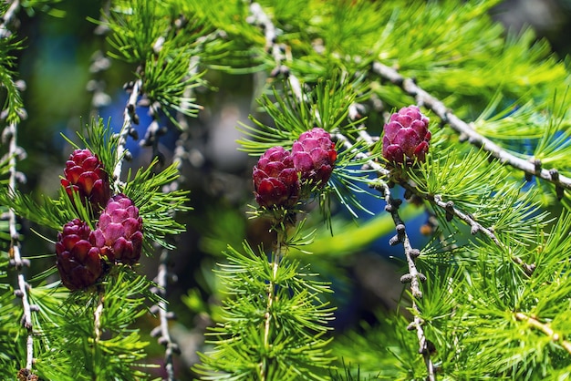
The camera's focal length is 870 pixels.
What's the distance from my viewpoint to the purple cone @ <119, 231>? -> ~28.7 cm
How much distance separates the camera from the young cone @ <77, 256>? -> ~28.5 cm
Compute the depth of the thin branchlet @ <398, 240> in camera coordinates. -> ~30.8 cm
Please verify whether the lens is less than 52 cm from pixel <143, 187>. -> yep
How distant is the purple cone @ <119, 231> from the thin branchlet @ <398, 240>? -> ~9.7 cm
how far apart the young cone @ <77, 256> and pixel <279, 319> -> ~7.0 cm
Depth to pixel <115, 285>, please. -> ~28.7 cm
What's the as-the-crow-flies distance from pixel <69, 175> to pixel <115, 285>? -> ~4.4 cm
